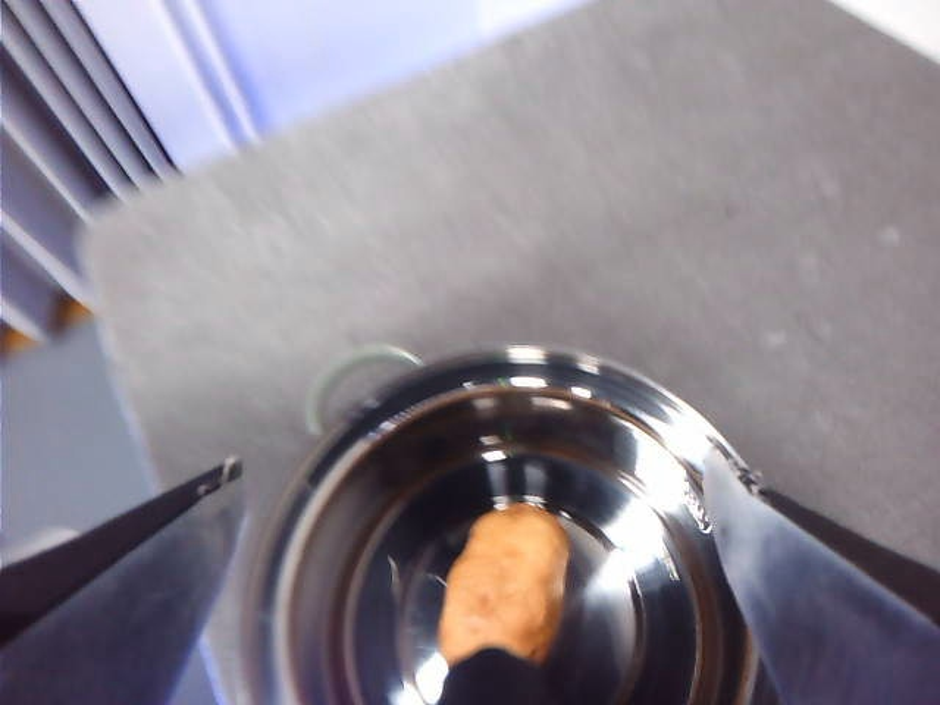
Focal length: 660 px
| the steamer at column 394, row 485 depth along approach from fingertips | 0.20m |
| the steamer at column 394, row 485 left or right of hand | Left |
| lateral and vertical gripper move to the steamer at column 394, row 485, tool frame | Left: 0.05m; down: 0.13m |
